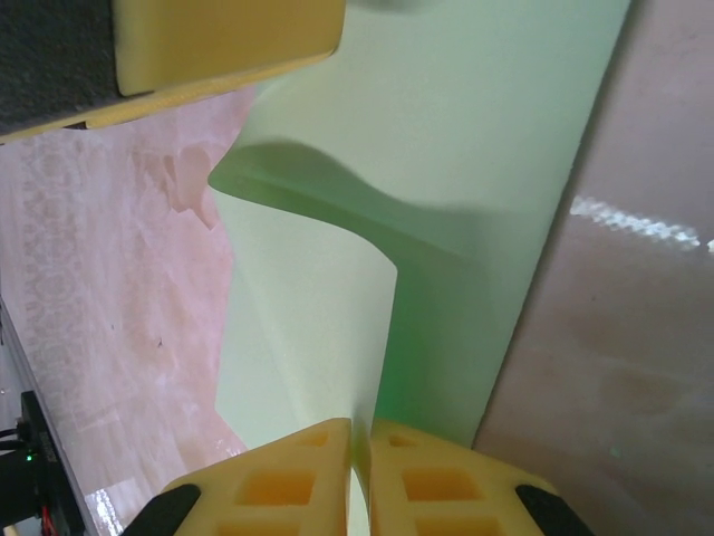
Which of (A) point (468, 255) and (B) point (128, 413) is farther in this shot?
(B) point (128, 413)

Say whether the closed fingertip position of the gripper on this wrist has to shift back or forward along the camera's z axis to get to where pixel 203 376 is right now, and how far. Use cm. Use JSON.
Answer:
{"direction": "forward", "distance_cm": 7.3}

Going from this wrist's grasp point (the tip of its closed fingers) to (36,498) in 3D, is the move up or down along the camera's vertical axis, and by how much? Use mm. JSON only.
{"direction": "down", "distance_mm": 167}

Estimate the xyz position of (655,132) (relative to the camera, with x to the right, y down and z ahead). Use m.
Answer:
(0.042, -0.020, 0.061)

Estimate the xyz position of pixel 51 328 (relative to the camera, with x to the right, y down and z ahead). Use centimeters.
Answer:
(-25.2, 4.6, 35.8)

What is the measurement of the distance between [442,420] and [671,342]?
1.68 inches

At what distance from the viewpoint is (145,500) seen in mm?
229

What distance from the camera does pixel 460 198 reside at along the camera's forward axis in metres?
0.077

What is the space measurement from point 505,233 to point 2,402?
2.589ft

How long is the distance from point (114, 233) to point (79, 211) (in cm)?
6.5

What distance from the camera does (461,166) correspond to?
2.98 inches

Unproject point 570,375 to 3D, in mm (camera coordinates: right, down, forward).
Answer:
(35, 17, 72)

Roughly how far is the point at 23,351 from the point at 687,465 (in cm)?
58.0

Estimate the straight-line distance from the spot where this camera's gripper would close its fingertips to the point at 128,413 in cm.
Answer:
19.4

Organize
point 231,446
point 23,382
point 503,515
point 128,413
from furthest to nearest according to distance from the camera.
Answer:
point 23,382 > point 128,413 > point 231,446 > point 503,515

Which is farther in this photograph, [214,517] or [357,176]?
[357,176]

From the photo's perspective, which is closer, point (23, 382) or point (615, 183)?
point (615, 183)

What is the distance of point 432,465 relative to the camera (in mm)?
70

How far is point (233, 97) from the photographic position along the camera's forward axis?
135mm

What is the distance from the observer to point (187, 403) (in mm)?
179

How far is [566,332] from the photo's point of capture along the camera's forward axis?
0.072 metres

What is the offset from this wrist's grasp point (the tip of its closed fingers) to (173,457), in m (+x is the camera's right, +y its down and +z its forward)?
(-0.084, 0.048, 0.103)

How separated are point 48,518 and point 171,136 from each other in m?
0.400

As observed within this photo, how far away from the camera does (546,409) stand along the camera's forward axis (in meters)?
0.075

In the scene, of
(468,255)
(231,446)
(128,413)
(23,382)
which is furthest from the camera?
(23,382)

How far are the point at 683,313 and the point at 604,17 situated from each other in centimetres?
4.4

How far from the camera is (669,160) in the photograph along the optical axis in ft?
0.198
